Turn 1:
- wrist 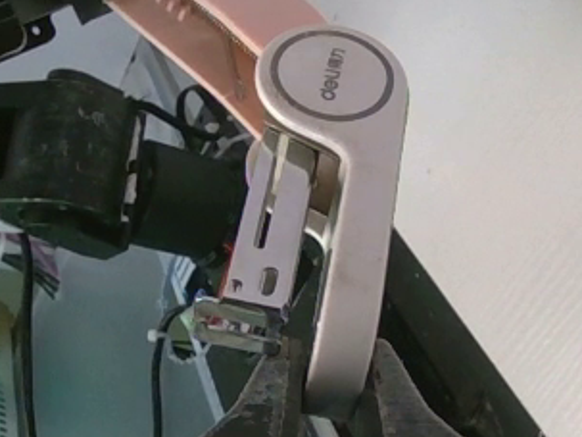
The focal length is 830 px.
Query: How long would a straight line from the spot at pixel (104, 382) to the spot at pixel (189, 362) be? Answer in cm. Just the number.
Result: 14.9
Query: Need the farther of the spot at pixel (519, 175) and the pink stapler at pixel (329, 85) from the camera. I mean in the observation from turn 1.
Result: spot at pixel (519, 175)
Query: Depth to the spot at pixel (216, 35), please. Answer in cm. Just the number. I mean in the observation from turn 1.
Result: 16.3
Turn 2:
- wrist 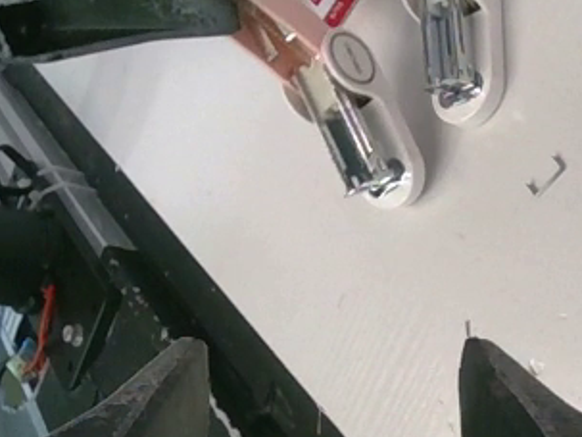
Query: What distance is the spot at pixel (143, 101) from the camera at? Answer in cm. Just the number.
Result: 49.7
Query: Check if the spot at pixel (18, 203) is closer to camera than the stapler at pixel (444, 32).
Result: No
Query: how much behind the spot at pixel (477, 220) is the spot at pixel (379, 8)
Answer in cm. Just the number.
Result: 6.2
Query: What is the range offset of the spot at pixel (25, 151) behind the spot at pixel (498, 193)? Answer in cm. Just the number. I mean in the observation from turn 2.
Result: 35.2
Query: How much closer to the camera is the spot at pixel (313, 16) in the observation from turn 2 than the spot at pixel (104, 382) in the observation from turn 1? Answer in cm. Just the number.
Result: 35.6
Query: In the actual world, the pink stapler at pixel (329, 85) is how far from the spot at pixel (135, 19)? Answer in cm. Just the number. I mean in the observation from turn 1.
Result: 5.3
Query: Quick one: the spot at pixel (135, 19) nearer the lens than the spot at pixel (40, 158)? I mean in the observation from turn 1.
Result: Yes
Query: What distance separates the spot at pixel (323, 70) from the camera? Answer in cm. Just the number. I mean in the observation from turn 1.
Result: 13.9
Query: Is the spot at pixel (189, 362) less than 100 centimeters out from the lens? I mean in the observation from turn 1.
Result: Yes
